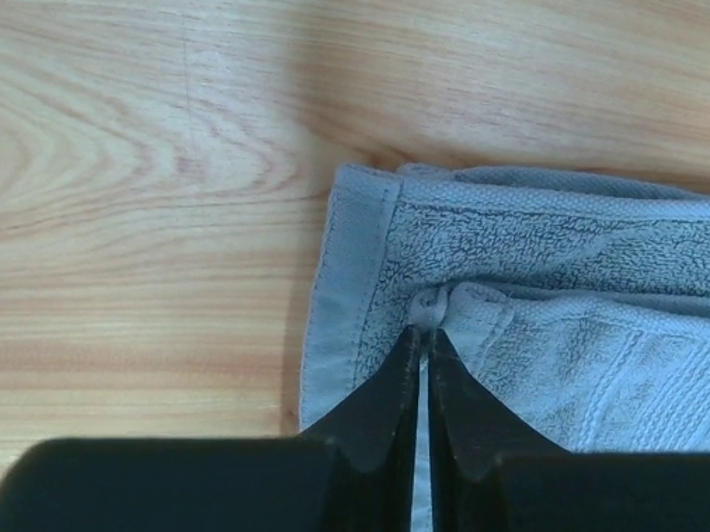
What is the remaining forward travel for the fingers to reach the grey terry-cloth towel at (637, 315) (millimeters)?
14 millimeters
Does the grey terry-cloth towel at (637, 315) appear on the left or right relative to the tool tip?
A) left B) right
B)
